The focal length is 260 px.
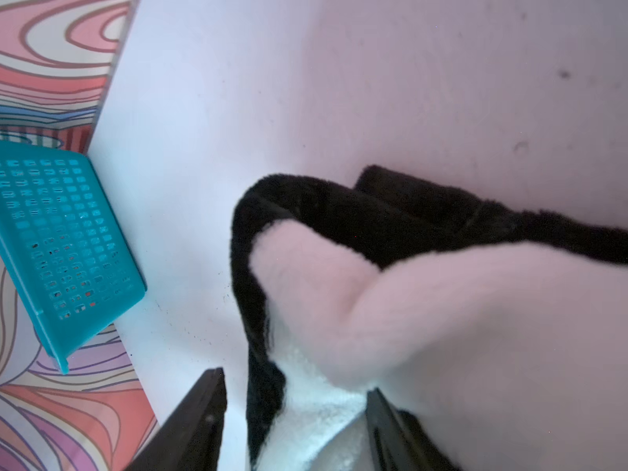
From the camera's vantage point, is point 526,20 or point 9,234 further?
point 9,234

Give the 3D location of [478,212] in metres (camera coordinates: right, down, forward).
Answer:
(0.059, -0.008, 0.096)

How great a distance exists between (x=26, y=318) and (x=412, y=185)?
724 mm

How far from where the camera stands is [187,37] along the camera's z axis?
0.176 m

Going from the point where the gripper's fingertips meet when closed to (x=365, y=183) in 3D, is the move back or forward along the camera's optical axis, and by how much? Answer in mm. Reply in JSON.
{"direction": "forward", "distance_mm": 27}

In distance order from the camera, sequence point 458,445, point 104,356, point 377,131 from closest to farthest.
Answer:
point 458,445 < point 377,131 < point 104,356

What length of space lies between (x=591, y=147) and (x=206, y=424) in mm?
139

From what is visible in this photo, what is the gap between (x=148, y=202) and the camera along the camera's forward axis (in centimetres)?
28.8

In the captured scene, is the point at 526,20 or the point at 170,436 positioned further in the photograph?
the point at 526,20

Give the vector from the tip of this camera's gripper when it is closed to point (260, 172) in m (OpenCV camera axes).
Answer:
(-0.033, -0.088, 0.075)

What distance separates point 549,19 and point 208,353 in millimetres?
348

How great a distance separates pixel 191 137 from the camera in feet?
0.672

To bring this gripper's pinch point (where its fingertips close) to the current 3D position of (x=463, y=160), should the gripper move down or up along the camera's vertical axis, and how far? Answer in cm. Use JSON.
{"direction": "up", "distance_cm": 7.7}

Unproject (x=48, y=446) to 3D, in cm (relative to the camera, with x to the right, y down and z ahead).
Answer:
(-49.2, 36.4, 47.3)

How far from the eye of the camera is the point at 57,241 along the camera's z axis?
291 millimetres

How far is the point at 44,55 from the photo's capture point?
23.7 centimetres

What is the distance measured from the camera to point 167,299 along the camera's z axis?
0.333 metres

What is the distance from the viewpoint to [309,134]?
0.461 feet

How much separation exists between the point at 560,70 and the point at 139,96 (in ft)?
0.956

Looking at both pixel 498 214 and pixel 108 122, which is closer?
pixel 498 214

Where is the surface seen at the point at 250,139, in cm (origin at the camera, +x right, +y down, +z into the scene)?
(-4.1, -5.7, 16.7)

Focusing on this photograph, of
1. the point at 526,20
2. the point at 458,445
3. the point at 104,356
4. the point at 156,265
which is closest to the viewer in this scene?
the point at 458,445

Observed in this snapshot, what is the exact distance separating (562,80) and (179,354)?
0.434 m

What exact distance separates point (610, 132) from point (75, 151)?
1.734ft

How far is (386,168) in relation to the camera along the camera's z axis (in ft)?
0.391

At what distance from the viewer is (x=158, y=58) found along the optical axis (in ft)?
0.667

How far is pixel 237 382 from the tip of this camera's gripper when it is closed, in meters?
0.218
